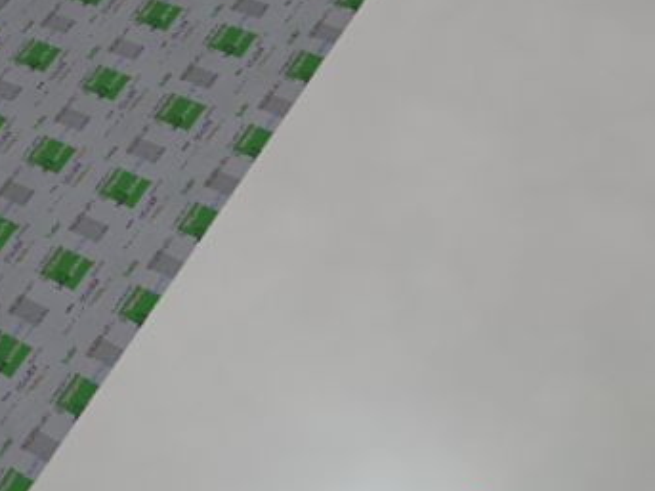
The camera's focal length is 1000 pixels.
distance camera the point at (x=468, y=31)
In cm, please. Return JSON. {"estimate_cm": 40.3}
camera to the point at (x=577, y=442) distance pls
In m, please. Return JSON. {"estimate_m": 0.313}
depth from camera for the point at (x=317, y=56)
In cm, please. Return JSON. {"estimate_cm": 163.9}
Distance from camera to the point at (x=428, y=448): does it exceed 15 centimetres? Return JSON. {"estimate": true}
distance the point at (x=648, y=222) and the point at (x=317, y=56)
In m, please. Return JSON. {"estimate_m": 1.333}
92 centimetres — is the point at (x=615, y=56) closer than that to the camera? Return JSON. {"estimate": true}
